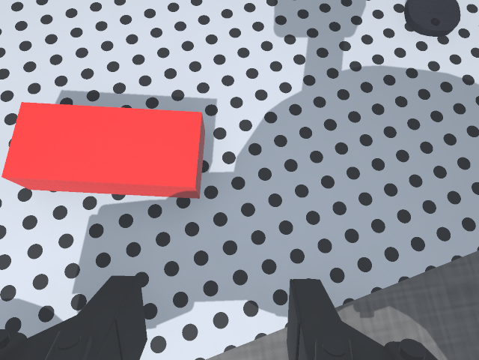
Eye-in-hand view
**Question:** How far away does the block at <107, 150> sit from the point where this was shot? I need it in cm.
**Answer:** 10.5

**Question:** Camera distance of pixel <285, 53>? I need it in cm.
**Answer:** 13.5

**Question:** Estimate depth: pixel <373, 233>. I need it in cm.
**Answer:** 11.5

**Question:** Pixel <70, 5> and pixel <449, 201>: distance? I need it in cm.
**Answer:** 16.9

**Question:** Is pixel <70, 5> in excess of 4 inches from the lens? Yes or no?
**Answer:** Yes.

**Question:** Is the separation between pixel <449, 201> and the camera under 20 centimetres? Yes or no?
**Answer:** Yes.

